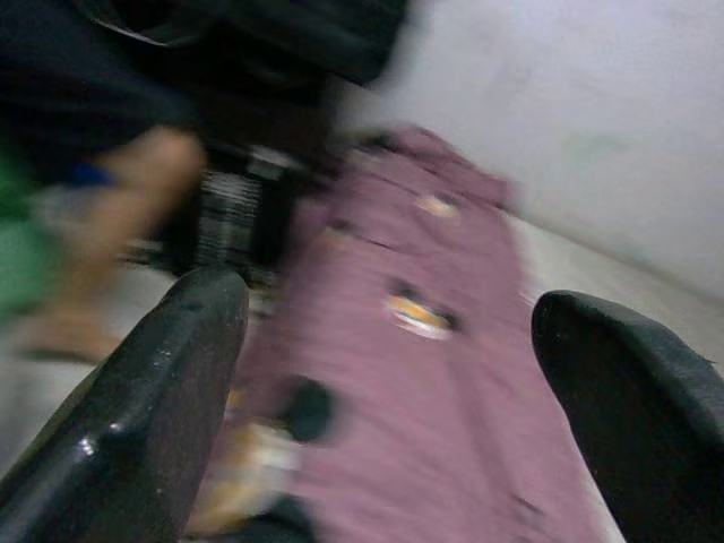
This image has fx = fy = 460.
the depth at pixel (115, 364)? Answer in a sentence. I'd estimate 62 millimetres.
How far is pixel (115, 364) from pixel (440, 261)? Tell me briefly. 913 millimetres or so.
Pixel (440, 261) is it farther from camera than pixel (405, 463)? Yes
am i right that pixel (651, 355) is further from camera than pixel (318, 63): No
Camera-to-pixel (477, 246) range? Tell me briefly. Roughly 1058 millimetres.
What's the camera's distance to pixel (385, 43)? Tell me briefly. 955 millimetres or so.
